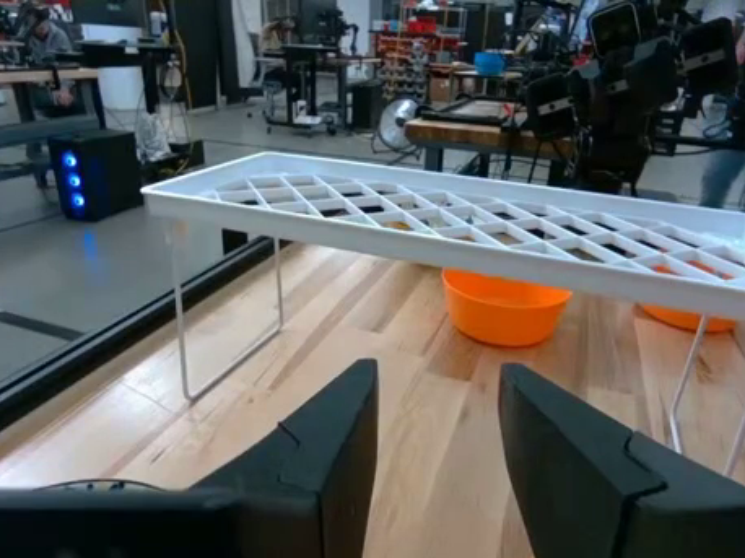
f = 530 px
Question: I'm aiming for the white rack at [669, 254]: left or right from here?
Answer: Right, judging by the image.

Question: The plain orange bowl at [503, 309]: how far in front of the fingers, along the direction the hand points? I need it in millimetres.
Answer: Approximately 315 millimetres.

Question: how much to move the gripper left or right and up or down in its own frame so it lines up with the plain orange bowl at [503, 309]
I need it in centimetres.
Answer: It's 7.4 centimetres right and 10.4 centimetres down in the gripper's frame.

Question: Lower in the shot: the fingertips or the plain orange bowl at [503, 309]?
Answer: The fingertips are lower in the shot.

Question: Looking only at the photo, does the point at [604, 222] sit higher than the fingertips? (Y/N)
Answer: Y.

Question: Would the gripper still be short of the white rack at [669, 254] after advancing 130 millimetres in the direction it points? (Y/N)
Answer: Y

